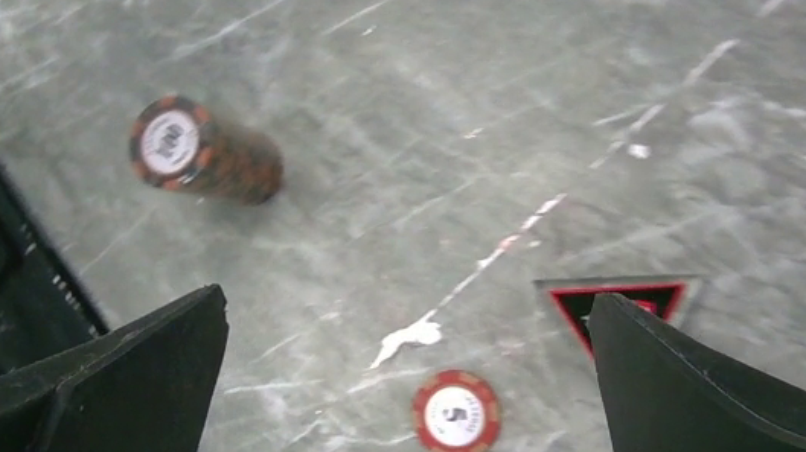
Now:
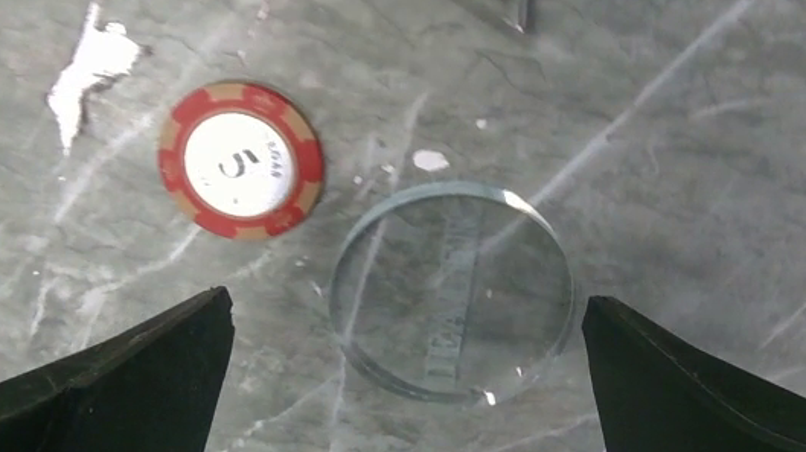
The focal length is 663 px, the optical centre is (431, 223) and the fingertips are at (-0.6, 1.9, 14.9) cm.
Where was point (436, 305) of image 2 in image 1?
out of view
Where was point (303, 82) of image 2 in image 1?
[507, 394]
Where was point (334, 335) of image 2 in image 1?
out of view
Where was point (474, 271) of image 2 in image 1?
out of view
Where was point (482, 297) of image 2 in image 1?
out of view
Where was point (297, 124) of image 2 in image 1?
[494, 411]
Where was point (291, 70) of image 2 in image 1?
[504, 385]
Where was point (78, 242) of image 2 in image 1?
[350, 408]
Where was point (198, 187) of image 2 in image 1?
[428, 415]
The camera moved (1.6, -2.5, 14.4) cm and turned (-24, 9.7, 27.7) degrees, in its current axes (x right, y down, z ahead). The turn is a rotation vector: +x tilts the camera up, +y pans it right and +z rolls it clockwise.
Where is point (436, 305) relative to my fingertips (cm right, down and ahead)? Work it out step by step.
In image 1: out of view, so can't triangulate
Depth by eye ≈ 17.8 cm
Right of the camera = (x − centre x) × depth ÷ focal length = (436 − 431) × 17.8 ÷ 663 = 0.1 cm
Down from the camera = (y − centre y) × depth ÷ focal length = (305 − 223) × 17.8 ÷ 663 = 2.2 cm
Offset = (right, down, depth) − fingertips = (0.1, 2.2, 17.8) − (-0.6, 1.9, 14.9) = (0.7, 0.3, 2.9) cm
Would closing now pinch that exact spot? no
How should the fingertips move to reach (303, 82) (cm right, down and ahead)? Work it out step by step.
In image 1: (507, 394)
Lens distortion: small
Without the rotation = (507, 394) rotated by (24, -9.7, -27.7) degrees = (400, 94)
Disparity in x = 400 − 303 = 97 px
Pixels from centre = 400 − 431 = -31 px
Depth = (focal length × move right − pixels from centre × move ahead) ÷ disparity = (663 × 1.6 − (-31) × 14.4) ÷ 97 = (1060.8 − (-446.4)) ÷ 97 = 1507.2 ÷ 97 = 15.5 cm
Right of the camera = (x − centre x) × depth ÷ focal length = (303 − 431) × 15.5 ÷ 663 = -3.0 cm
Down from the camera = (y − centre y) × depth ÷ focal length = (82 − 223) × 15.5 ÷ 663 = -3.3 cm
Offset = (right, down, depth) − fingertips = (-3.0, -3.3, 15.5) − (-0.6, 1.9, 14.9) = (-2.4, -5.2, 0.6) cm
Would closing now pinch that exact spot? no
